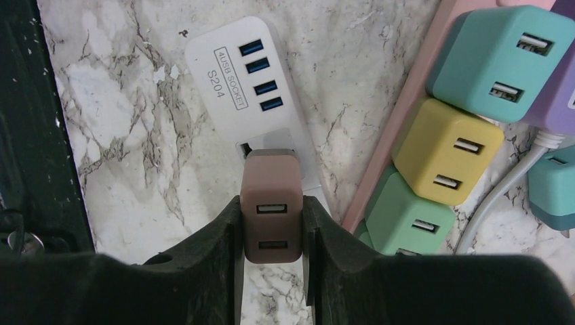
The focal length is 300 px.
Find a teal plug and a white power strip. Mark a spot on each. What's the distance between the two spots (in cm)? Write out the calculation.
Teal plug: pixel (552, 172), depth ≈ 17.7 cm
White power strip: pixel (238, 68), depth ≈ 15.7 cm
Offset in the image plane ≈ 19.5 cm
Depth offset = 17.7 - 15.7 = 2.0 cm
Total distance = sqrt(offset in the image plane^2 + depth offset^2) = sqrt(19.5^2 + 2.0^2) = 19.6 cm
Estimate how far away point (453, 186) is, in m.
0.132
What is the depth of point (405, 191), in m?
0.141
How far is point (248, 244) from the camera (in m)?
0.125
